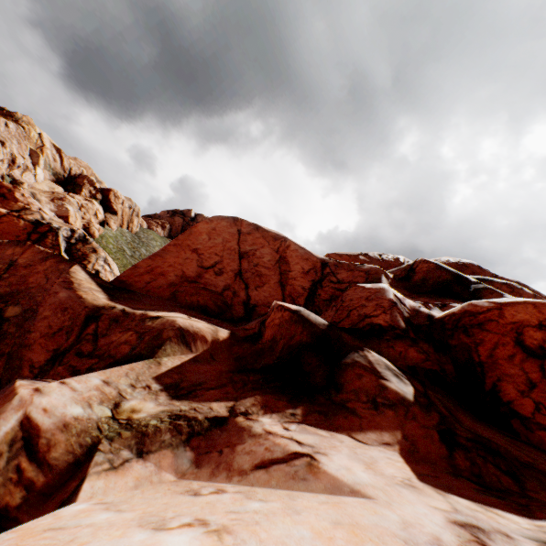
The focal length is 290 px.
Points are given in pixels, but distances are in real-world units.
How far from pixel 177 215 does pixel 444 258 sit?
2483 inches

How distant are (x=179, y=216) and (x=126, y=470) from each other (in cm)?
7447

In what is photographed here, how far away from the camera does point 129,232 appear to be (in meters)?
53.3

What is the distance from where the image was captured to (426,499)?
16.9ft

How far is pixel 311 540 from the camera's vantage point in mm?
3414

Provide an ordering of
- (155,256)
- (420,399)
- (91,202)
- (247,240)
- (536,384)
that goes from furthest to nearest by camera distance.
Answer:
(91,202) > (247,240) > (155,256) > (536,384) > (420,399)

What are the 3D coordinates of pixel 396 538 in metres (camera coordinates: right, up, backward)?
(1.55, -3.35, -3.77)

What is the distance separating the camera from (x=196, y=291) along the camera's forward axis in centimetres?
2256

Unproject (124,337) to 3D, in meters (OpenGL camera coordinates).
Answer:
(-5.94, -2.57, -11.56)

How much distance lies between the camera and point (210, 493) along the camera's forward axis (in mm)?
5324

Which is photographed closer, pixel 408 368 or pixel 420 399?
pixel 420 399

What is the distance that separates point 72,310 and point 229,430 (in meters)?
9.76

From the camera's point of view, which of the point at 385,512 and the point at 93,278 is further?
the point at 93,278

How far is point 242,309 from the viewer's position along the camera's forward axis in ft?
73.2

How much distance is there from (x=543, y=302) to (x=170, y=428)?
45.9 feet

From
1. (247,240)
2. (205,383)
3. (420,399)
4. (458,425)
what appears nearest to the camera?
(458,425)

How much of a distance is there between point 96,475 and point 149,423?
1.74m

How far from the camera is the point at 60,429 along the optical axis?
20.5ft

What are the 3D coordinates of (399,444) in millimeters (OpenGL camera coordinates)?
(3229, -4387, -7601)

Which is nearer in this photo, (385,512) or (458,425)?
(385,512)

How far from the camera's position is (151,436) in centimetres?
692

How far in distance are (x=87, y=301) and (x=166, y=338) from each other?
16.9 ft

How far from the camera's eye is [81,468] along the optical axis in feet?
19.3
